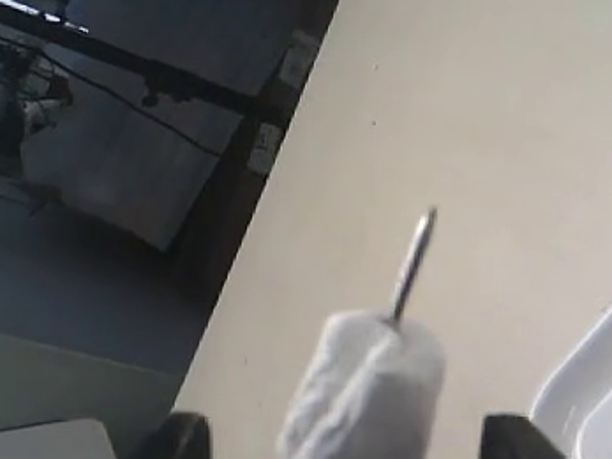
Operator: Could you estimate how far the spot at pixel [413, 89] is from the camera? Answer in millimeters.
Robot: around 539 millimeters
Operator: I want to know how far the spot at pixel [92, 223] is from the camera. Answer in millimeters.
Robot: around 1883 millimeters
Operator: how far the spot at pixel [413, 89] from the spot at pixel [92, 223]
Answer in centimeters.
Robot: around 144.3 centimeters
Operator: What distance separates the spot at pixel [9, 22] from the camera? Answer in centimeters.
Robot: around 128.5 centimeters
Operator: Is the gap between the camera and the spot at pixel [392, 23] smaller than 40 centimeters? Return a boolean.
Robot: false
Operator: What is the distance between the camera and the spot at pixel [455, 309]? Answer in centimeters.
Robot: around 39.5 centimeters
